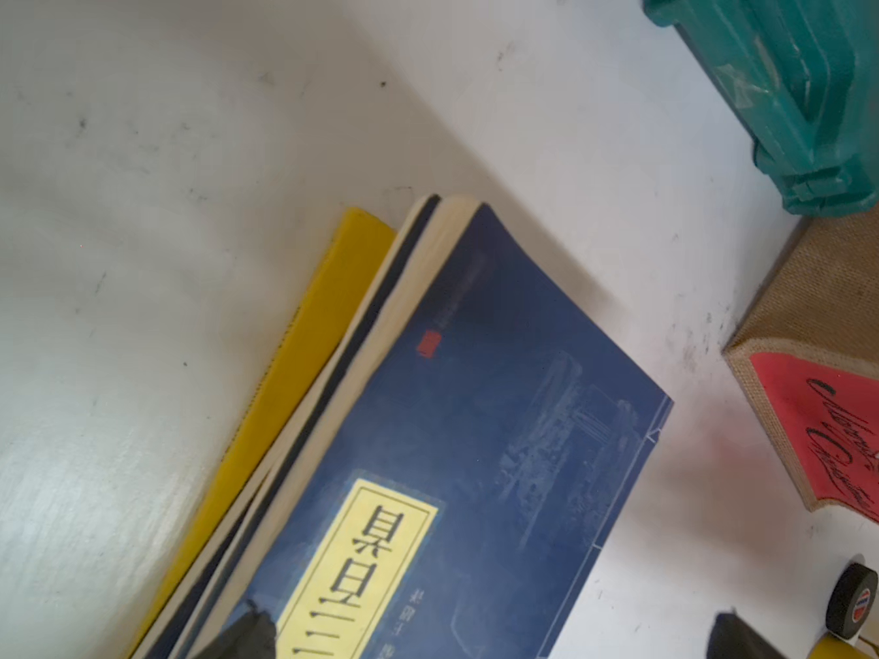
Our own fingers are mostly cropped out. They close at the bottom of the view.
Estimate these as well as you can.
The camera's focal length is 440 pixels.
The yellow book lies ahead of the gripper tips, along the gripper axis, by 3.7 in.
Pointing the fingers straight at the yellow book calls for a shift of 2.1 in to the left and 2.0 in up.
